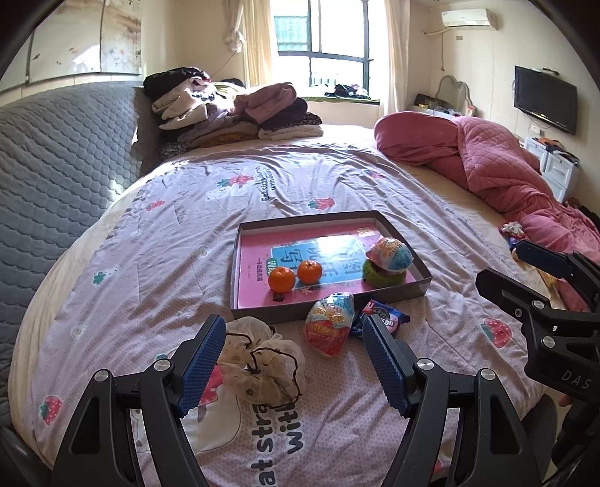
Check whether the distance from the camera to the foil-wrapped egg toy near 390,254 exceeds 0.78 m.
No

